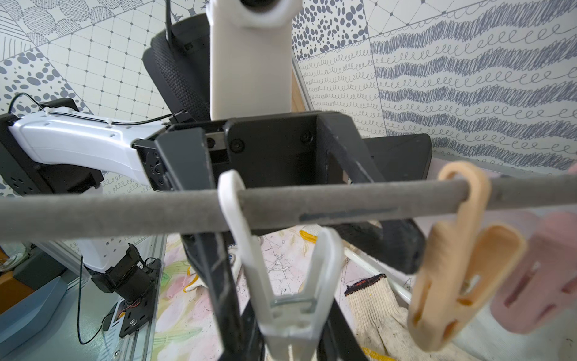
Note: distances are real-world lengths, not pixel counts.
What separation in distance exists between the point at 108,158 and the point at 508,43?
566 mm

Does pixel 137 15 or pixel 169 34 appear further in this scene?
pixel 137 15

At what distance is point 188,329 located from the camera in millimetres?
408

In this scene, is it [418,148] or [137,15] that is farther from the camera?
[137,15]

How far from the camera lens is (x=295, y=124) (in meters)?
0.116

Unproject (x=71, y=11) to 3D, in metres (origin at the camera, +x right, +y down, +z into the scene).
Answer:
(-0.583, -0.422, 0.536)

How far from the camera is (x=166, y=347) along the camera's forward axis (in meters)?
0.397

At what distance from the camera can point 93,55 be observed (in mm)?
581

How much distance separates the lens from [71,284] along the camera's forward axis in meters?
0.729

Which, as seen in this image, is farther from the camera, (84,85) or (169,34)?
(84,85)

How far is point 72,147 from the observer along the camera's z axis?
23.5cm

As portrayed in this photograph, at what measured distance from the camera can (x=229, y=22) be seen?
3.80 inches

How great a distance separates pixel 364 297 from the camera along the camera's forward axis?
29.5cm

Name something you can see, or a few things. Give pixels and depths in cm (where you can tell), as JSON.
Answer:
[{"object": "orange peg", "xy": [458, 259]}, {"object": "white peg", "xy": [289, 297], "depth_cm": 7.3}]

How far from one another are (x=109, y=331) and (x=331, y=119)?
68.1 centimetres

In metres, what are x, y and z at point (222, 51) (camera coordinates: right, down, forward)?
(-0.035, -0.063, 0.106)

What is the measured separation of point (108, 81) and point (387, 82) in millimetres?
806

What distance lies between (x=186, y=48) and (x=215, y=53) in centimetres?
6.7
